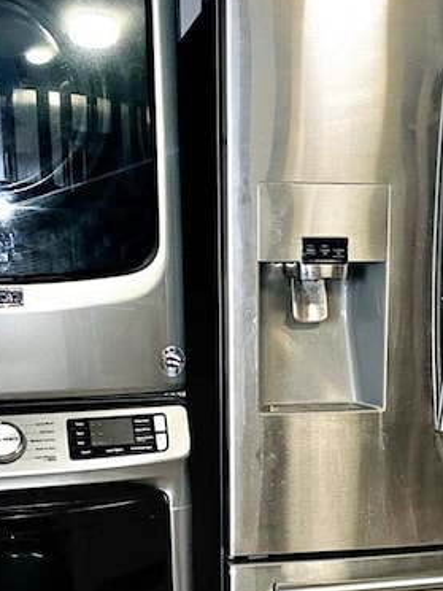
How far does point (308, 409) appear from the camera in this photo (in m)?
1.70

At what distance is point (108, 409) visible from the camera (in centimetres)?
164

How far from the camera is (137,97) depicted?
1648 mm

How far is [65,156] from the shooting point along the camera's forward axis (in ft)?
5.33

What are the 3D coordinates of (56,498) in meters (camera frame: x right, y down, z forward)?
(-0.30, 0.36, 1.59)

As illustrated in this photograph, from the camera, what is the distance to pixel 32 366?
5.23ft

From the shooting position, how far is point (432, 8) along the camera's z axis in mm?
1699

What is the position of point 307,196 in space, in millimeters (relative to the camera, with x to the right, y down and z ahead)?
(158, -178, 1655)

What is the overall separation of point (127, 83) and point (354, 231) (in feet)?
1.59

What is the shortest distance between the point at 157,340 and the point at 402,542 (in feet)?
2.08

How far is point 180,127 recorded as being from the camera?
189cm

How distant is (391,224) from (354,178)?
0.11m

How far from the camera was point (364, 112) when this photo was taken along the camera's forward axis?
66.0 inches

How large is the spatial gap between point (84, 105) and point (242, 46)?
0.29m

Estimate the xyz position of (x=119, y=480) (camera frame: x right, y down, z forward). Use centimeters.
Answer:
(-19, 34, 162)

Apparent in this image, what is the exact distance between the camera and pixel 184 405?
1.69 metres

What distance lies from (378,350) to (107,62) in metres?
0.72

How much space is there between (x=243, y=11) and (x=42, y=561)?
1039 millimetres
